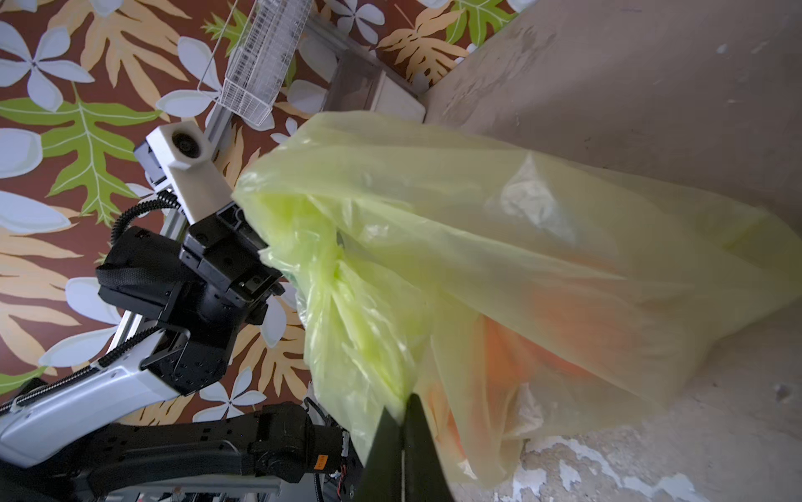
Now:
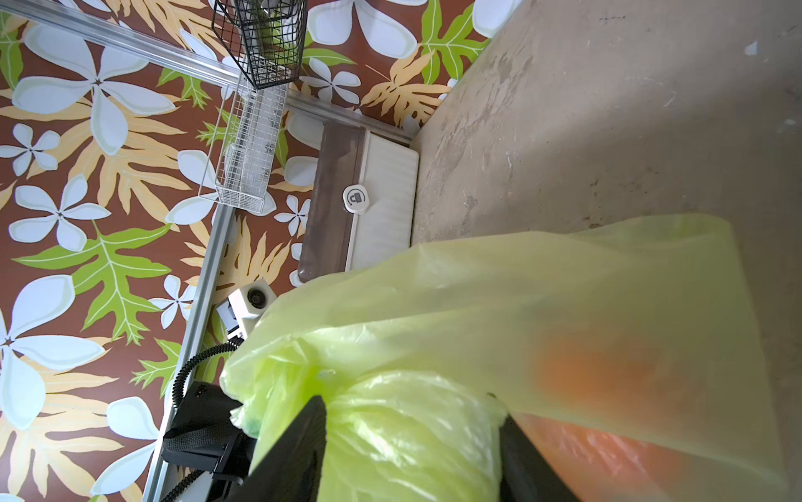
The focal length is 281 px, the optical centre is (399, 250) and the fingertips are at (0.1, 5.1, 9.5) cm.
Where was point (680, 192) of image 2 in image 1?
[651, 147]
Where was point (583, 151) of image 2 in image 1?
[583, 115]
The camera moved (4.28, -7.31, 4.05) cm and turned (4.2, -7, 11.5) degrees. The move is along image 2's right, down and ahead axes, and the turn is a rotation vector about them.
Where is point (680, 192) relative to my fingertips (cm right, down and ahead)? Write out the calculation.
In image 1: (651, 147)
Lens distortion: small
Without the rotation = (651, 147) rotated by (-4.2, 7, -11.5) degrees = (683, 103)
Disparity in y = 103 - 192 = -89 px
Pixels from centre = 103 - 250 = -147 px
Depth = (focal length * move down - pixels from centre * move ahead) / disparity = (281 * (-7.31) - (-147) * 4.05) / (-89) = (-2054.11 - (-595.35)) / (-89) = -1458.76 / (-89) = 16.4 cm
Right of the camera: about 16.5 cm
Down from the camera: about -3.2 cm
Offset = (right, down, depth) - fingertips = (16.5, -3.2, 16.4) - (0.1, 5.1, 9.5) = (16.4, -8.3, 6.9) cm
Between the fingers? no
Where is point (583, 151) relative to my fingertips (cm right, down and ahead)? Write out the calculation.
In image 1: (583, 115)
Lens distortion: small
Without the rotation = (583, 115) rotated by (-4.2, 7, -11.5) degrees = (596, 91)
Disparity in y = 91 - 151 = -60 px
Pixels from centre = 91 - 250 = -159 px
Depth = (focal length * move down - pixels from centre * move ahead) / disparity = (281 * (-7.31) - (-159) * 4.05) / (-60) = (-2054.11 - (-643.95)) / (-60) = -1410.16 / (-60) = 23.5 cm
Right of the camera: about 15.4 cm
Down from the camera: about -7.7 cm
Offset = (right, down, depth) - fingertips = (15.4, -7.7, 23.5) - (0.1, 5.1, 9.5) = (15.3, -12.8, 14.0) cm
Between the fingers? no
